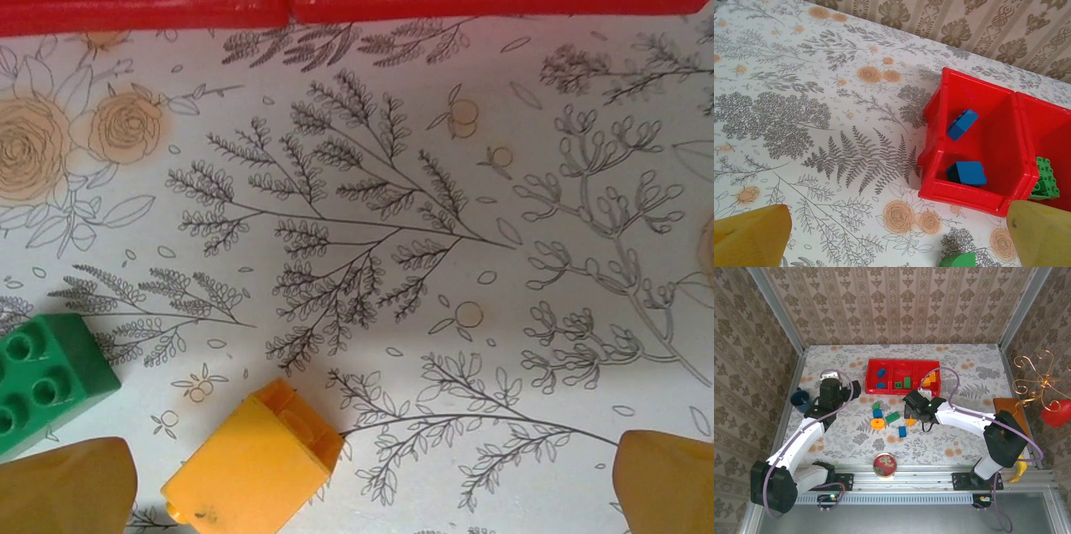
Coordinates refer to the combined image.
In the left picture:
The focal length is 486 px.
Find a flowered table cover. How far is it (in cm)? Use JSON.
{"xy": [491, 138], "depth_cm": 16.5}
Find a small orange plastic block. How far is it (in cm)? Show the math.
Location: (251, 485)
Edge pixels: (198, 532), (314, 410)
Size in pixels = √((314 - 198)² + (532 - 410)²) = 168 px
Real size ≈ 4.8 cm
Distance = focal length × real size / size in pixels = 486 × 4.8 / 168 = 13.9 cm
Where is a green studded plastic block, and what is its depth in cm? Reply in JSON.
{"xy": [24, 387], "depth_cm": 15.0}
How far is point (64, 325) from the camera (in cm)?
15.9
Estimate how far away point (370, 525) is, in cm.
16.0
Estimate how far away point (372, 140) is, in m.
0.168
